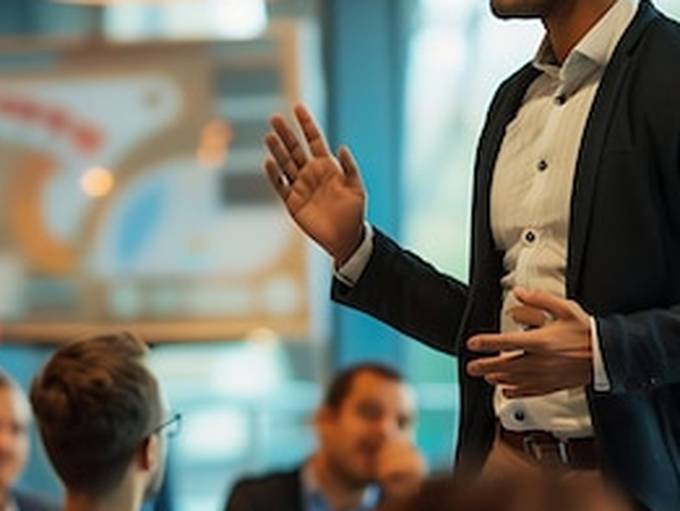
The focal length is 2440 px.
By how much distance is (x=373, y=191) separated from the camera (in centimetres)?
730

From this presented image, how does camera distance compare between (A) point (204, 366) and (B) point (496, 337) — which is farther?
(A) point (204, 366)

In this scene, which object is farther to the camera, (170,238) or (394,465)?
(170,238)

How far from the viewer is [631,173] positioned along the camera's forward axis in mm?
2529

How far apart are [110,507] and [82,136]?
4346mm

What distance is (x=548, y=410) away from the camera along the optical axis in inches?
103

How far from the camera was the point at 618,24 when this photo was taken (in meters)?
2.63

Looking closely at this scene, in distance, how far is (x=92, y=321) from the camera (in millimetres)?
7716

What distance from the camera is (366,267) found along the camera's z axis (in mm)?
2796

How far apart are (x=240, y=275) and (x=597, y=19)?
4747mm

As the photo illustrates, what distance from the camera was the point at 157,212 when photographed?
756cm

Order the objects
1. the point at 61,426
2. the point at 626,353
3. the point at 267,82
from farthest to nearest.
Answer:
the point at 267,82, the point at 61,426, the point at 626,353

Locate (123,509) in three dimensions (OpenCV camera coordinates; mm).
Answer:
(-305, 359, 3436)

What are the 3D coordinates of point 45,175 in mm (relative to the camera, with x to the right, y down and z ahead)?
(-940, -254, 7759)

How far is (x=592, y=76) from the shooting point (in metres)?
2.65

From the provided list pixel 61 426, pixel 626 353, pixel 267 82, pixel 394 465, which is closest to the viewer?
pixel 626 353

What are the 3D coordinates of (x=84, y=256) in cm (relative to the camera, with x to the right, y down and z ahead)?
(-81, 0, 771)

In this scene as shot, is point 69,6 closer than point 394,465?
No

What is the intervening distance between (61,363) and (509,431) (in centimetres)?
102

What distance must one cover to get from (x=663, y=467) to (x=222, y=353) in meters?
5.40

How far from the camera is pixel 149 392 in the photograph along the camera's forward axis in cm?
351

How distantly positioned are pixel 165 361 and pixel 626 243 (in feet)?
17.8

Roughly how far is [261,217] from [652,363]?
502 cm
